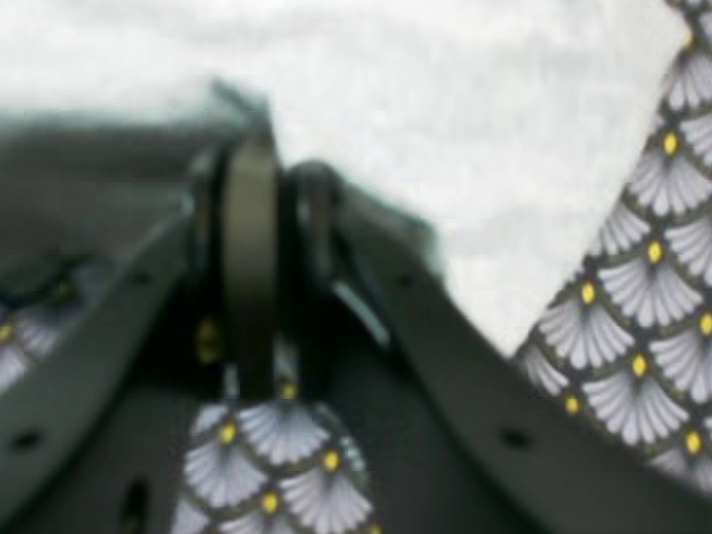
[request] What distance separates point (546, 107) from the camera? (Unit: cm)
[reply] 23.5 cm
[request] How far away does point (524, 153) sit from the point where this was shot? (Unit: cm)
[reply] 23.5 cm
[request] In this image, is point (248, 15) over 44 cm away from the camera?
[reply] no
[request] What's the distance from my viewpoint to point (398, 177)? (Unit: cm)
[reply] 23.4 cm
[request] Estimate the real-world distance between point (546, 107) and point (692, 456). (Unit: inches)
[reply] 5.2 in
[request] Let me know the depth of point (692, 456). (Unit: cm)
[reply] 23.1 cm
